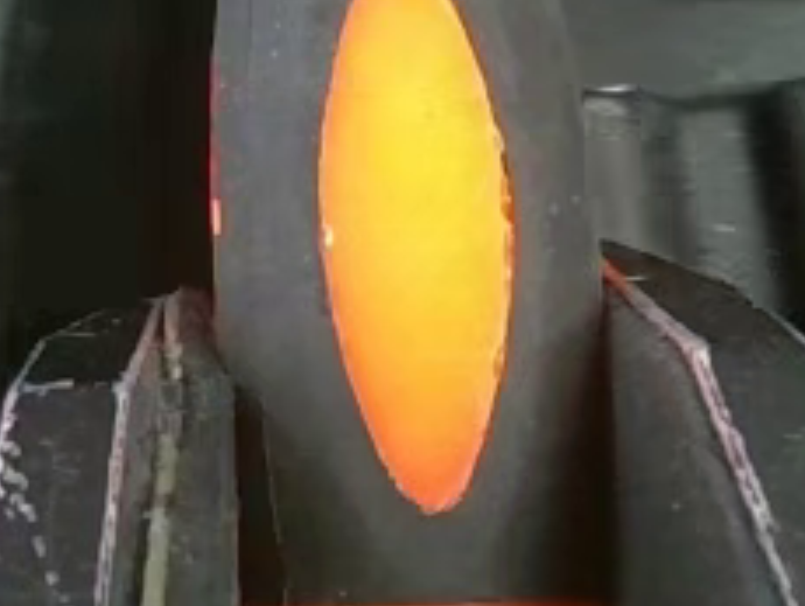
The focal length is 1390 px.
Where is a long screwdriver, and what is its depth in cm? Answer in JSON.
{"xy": [407, 260], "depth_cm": 8.2}
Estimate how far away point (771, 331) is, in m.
0.08
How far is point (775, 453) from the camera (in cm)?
6.7
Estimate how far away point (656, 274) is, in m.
0.09
